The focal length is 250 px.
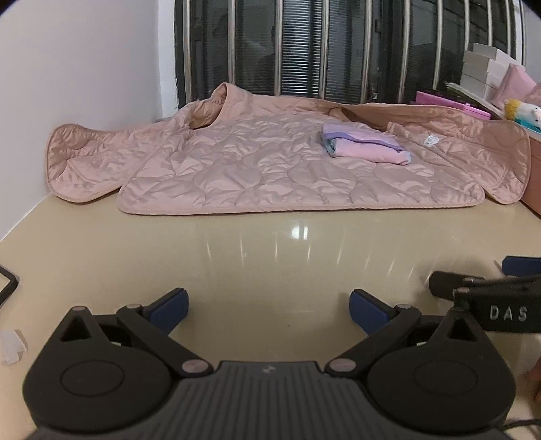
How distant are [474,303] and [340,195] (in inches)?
7.16

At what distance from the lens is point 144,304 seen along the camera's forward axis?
0.498 feet

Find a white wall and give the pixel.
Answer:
(77, 67)

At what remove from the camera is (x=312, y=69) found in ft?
2.101

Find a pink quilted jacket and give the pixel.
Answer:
[270, 169]

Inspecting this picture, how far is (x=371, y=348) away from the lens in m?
0.064

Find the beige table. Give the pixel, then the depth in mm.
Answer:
(270,257), 194 mm

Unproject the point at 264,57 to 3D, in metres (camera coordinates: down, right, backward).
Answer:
(-0.498, -0.017, -0.608)

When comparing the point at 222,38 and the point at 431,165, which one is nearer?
the point at 431,165

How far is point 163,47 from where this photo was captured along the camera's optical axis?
620 millimetres

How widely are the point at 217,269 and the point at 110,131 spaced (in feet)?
1.703

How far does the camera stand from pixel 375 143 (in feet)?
1.183

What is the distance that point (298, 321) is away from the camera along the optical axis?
14.7 centimetres

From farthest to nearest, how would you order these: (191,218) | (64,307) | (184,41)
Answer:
(184,41) > (191,218) > (64,307)

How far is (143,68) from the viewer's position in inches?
22.32

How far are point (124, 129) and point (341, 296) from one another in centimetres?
63.9

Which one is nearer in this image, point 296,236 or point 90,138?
point 296,236

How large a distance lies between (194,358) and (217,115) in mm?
622

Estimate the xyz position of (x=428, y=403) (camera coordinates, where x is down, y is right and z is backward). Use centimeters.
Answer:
(3.8, 3.5, -3.8)

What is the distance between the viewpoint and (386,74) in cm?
66.9
